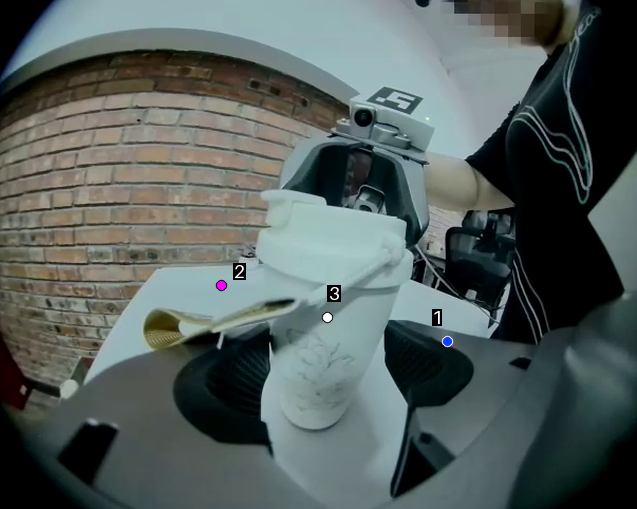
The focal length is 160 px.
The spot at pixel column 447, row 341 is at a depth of 0.04 m.
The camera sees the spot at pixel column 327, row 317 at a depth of 0.05 m.
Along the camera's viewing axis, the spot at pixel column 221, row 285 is 0.36 m out.
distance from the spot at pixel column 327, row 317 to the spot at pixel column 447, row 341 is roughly 0.04 m
